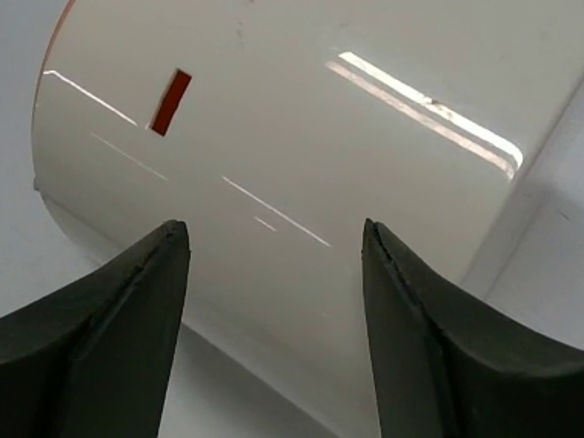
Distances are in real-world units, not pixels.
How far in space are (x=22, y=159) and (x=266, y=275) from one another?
1.264 ft

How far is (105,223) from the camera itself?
229 millimetres

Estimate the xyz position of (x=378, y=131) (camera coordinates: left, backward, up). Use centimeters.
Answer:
(-2.5, -17.4, 2.6)

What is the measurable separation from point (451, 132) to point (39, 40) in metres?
0.500

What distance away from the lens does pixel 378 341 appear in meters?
0.124

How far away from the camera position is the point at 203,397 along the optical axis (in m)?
0.398

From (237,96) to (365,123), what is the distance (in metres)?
0.042

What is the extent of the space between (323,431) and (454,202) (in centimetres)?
24.8

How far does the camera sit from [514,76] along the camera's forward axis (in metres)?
0.168

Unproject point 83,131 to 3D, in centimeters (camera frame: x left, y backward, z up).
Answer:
(7.4, -21.4, 3.1)

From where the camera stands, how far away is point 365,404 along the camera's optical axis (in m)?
0.193

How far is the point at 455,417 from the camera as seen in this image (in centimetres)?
6.7

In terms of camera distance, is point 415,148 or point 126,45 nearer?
point 415,148

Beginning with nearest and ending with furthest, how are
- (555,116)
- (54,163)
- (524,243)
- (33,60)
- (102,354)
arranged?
(102,354) < (555,116) < (54,163) < (524,243) < (33,60)

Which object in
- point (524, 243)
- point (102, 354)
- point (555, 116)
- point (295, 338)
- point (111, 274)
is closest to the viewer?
point (102, 354)

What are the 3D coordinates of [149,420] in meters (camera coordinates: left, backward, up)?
(0.027, -0.117, -0.038)

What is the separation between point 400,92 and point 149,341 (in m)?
0.102

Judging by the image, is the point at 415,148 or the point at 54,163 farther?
the point at 54,163

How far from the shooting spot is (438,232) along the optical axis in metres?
0.169

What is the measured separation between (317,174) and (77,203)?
10.5 cm

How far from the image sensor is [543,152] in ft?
0.561

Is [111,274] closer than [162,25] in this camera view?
Yes

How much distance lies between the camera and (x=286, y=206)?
0.185 meters
